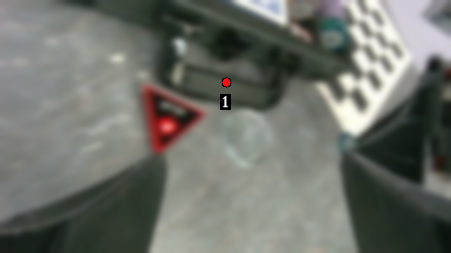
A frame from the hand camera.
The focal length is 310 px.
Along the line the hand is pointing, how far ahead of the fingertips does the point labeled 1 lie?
128 mm
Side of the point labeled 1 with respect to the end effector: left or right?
left
